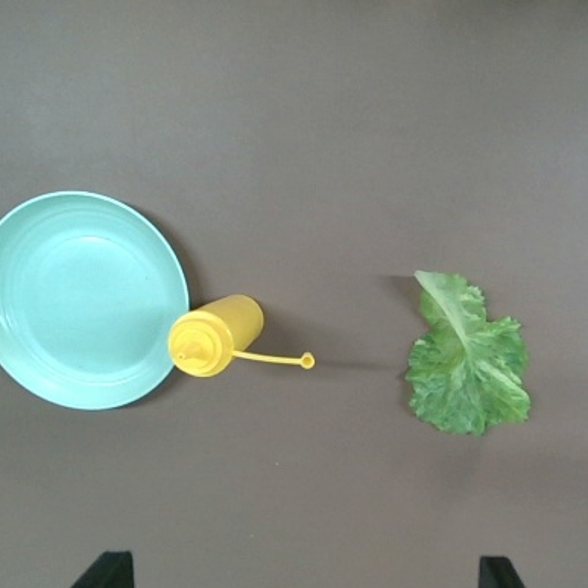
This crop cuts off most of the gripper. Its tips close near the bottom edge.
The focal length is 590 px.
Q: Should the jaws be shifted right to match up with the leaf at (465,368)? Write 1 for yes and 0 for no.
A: 1
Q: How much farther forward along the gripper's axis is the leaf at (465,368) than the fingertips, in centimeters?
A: 37.7 cm along the approach axis.
